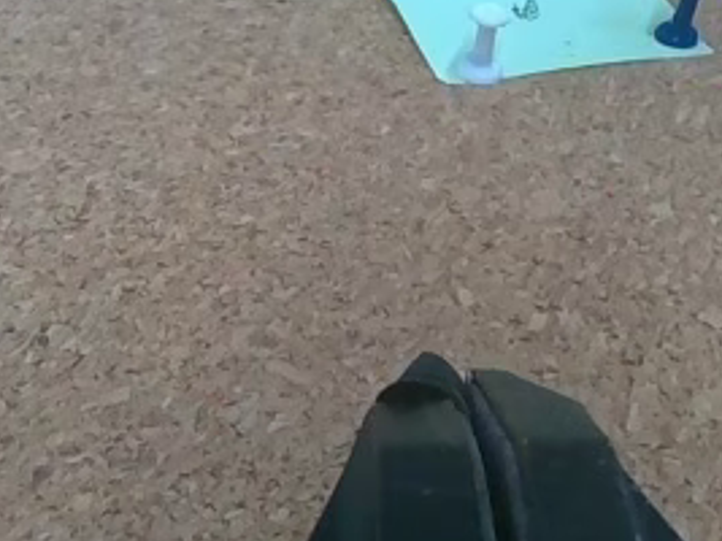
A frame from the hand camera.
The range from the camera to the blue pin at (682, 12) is 18.2 centimetres.
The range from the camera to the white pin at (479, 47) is 17.6 centimetres.
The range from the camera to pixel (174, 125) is 15.9 centimetres.
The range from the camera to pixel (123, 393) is 11.9 centimetres.
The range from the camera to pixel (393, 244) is 14.0 centimetres.
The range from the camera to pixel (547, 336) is 12.8 centimetres.
